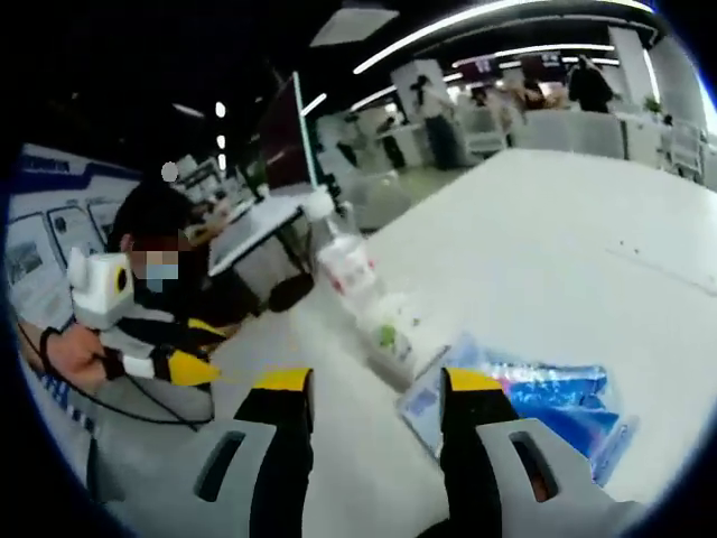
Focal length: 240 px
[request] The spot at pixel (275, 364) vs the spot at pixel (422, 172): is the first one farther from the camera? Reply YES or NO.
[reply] NO
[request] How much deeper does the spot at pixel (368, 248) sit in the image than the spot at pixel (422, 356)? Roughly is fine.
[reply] ~30 centimetres
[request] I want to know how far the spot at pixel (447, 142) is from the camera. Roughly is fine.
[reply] ~290 centimetres
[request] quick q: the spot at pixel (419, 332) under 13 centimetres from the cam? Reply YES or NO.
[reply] NO
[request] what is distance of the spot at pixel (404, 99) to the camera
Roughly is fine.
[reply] ~345 centimetres
